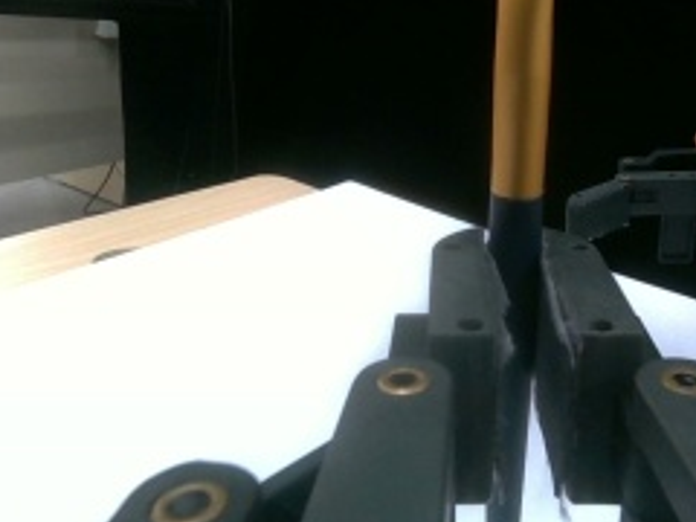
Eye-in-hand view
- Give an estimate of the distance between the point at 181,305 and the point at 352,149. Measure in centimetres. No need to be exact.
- ~110 centimeters
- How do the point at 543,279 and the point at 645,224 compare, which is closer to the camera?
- the point at 543,279
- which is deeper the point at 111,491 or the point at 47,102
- the point at 47,102
